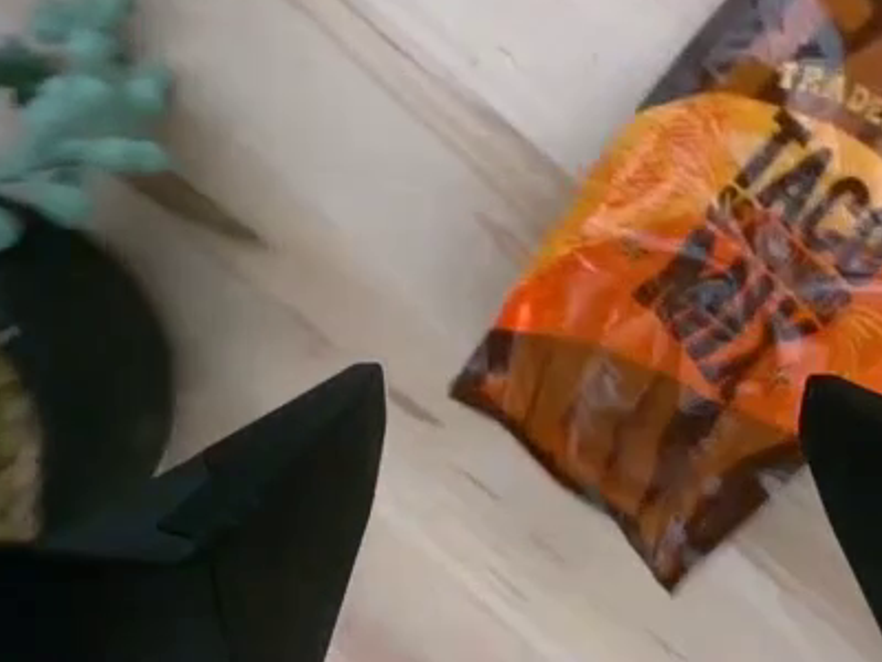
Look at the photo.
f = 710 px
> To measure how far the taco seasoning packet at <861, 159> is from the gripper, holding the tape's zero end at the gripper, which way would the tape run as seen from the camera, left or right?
right
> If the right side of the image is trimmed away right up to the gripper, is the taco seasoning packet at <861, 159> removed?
yes
